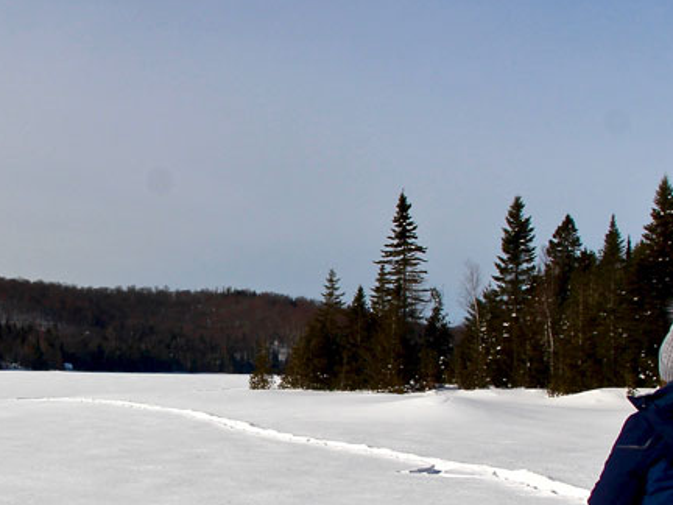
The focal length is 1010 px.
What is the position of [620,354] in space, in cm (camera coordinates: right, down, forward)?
(1204, 468, 4754)

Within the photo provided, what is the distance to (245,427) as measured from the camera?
1996 cm

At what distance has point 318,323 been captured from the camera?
184 ft

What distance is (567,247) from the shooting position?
69.4 meters

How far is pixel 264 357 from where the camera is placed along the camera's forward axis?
58.9 metres

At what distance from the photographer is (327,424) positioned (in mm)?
21966

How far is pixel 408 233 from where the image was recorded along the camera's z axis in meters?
56.4

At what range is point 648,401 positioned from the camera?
3369 mm

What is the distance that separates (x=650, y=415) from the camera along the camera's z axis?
10.8 ft

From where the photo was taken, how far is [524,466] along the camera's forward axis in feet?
48.0
